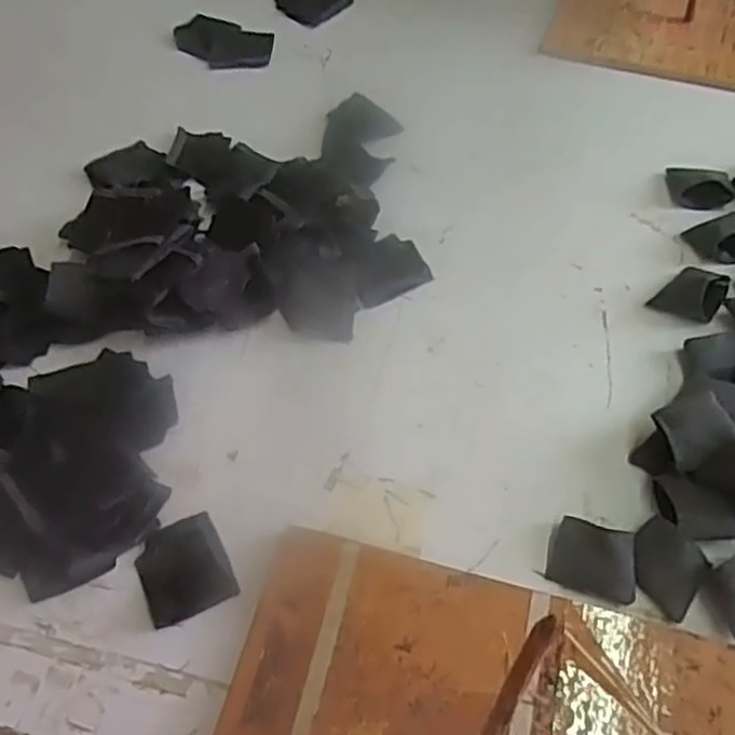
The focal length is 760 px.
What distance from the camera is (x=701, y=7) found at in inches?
25.85

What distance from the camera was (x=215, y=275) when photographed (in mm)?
480

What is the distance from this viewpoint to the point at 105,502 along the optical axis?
42.8 centimetres

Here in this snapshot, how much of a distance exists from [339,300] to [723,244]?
0.882 feet

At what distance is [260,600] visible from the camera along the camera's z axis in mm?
402

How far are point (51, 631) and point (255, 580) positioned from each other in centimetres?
10.9

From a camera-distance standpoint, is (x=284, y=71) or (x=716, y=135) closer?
(x=716, y=135)

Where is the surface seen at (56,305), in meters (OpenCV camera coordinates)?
(-0.195, -0.039, 0.473)

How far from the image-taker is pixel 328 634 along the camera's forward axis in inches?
15.21

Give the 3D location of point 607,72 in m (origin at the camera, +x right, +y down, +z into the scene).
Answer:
(0.201, -0.247, 0.629)

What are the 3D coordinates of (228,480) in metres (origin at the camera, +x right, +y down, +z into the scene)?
(-0.082, 0.067, 0.446)

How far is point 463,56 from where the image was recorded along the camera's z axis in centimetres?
65.2

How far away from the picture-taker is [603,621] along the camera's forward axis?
386mm

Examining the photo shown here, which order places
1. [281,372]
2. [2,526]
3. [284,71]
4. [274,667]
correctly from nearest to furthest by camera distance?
[274,667]
[2,526]
[281,372]
[284,71]

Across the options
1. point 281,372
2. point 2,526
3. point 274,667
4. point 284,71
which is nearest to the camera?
point 274,667

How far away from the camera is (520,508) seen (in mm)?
430

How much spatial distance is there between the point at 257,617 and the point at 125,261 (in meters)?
0.226

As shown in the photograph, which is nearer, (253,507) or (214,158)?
(253,507)

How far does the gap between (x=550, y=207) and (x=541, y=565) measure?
269mm

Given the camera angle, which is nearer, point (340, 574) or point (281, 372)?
point (340, 574)

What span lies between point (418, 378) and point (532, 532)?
0.118m

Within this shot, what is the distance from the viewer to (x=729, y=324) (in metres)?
0.488

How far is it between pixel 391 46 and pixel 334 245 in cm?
24.7
